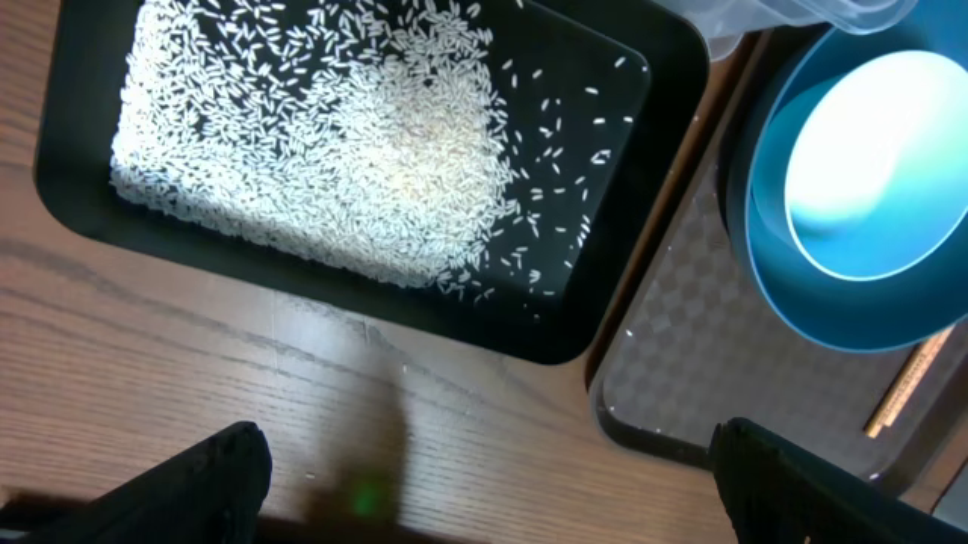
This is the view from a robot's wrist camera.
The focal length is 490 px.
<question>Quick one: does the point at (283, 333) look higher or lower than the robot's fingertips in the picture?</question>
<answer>In the picture, the point at (283, 333) appears higher than the robot's fingertips.</answer>
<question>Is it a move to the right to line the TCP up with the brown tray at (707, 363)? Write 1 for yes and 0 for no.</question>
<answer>1</answer>
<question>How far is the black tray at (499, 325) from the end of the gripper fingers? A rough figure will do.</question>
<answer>0.20 m from the fingertips.</answer>
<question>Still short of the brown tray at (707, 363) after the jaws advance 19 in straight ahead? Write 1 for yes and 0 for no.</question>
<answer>0</answer>
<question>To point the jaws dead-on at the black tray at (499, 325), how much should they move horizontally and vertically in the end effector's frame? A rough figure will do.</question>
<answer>Move 0.01 m to the right and 0.09 m down.</answer>
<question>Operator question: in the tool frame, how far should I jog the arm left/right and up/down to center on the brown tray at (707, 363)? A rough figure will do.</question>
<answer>Aligning the claw with the brown tray at (707, 363) in gripper coordinates takes 0.15 m to the right and 0.13 m down.</answer>
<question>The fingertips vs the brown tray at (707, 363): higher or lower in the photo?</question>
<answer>The fingertips are lower in the photo.</answer>
